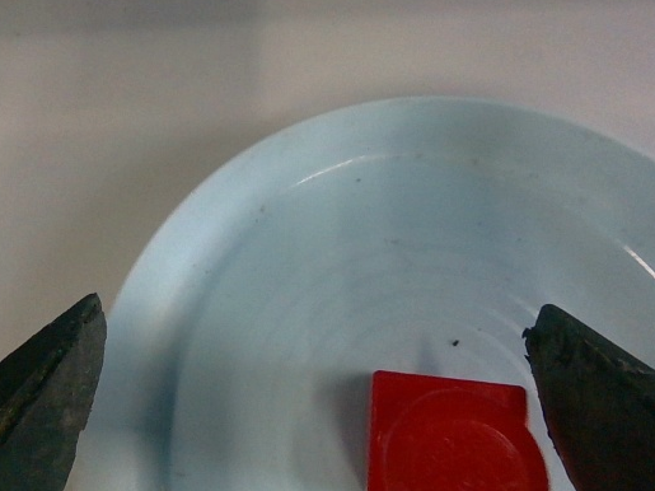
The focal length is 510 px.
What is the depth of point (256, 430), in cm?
13.7
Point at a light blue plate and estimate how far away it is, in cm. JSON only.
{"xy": [392, 234], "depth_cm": 15.1}
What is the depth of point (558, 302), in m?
0.14
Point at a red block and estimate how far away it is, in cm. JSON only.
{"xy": [445, 434], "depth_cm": 8.8}
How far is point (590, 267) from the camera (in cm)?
14.0
